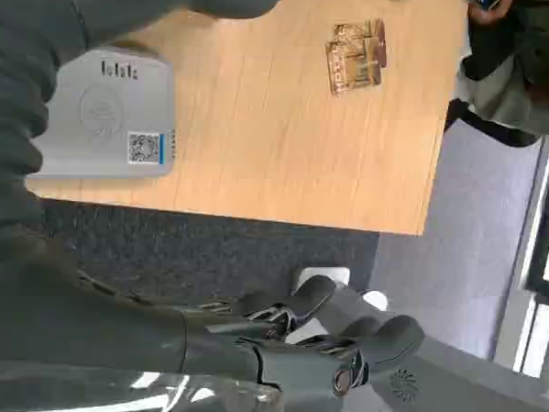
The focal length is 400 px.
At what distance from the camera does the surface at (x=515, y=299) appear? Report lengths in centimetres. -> 307cm from the camera.
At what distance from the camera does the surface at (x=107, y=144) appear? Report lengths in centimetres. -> 27cm from the camera.
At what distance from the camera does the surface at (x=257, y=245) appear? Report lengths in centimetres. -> 138cm from the camera.
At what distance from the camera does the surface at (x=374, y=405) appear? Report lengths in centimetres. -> 206cm from the camera.
